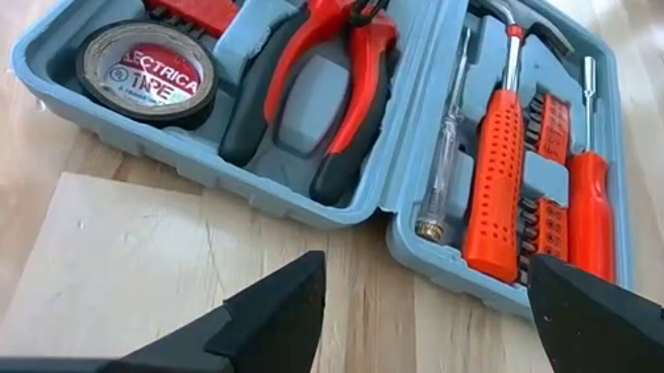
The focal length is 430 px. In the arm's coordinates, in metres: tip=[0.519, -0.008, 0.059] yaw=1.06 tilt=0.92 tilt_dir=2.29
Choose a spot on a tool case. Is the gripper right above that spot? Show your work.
Tool case: pixel (428, 9)
Where the gripper would land: (347, 321)
Gap right in the picture ≈ 0.030 m
Gap up in the picture ≈ 0.161 m
Picture right, in the arm's axes = (cos(yaw), sin(yaw)) = (cos(1.06), sin(1.06)) = (0.489, 0.872)
Picture up, in the arm's axes = (-sin(yaw), cos(yaw)) = (-0.872, 0.489)
Move = gap right × picture right + gap up × picture up = 0.030 × (0.489, 0.872) + 0.161 × (-0.872, 0.489) = (-0.126, 0.105) m
Goal = tip + move = (0.519, -0.008) + (-0.126, 0.105) = (0.393, 0.097) m
Distance to move = √((-0.126)² + 0.105²) = 0.164 m
Lined up (within 0.02 m)? 0.164 ≥ 0.02, so no
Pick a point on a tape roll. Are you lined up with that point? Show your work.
Tape roll: pixel (144, 67)
Where the gripper would land: (347, 321)
Gap right in the picture ≈ -0.087 m
Gap up in the picture ≈ 0.080 m
Picture right, in the arm's axes = (cos(yaw), sin(yaw)) = (cos(1.06), sin(1.06)) = (0.489, 0.872)
Picture up, in the arm's axes = (-sin(yaw), cos(yaw)) = (-0.872, 0.489)
Move = gap right × picture right + gap up × picture up = -0.087 × (0.489, 0.872) + 0.080 × (-0.872, 0.489) = (-0.112, -0.037) m
Goal = tip + move = (0.519, -0.008) + (-0.112, -0.037) = (0.407, -0.045) m
Distance to move = √((-0.112)² + (-0.037)²) = 0.118 m
Lined up (within 0.02 m)? 0.118 ≥ 0.02, so no
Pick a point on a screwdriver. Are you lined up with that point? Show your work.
Screwdriver: pixel (589, 211)
Where the gripper would land: (347, 321)
Gap right in the picture ≈ 0.116 m
Gap up in the picture ≈ 0.059 m
Picture right, in the arm's axes = (cos(yaw), sin(yaw)) = (cos(1.06), sin(1.06)) = (0.489, 0.872)
Picture up, in the arm's axes = (-sin(yaw), cos(yaw)) = (-0.872, 0.489)
Move = gap right × picture right + gap up × picture up = 0.116 × (0.489, 0.872) + 0.059 × (-0.872, 0.489) = (0.005, 0.130) m
Goal = tip + move = (0.519, -0.008) + (0.005, 0.130) = (0.524, 0.122) m
Distance to move = √(0.005² + 0.130²) = 0.130 m
Lined up (within 0.02 m)? 0.130 ≥ 0.02, so no
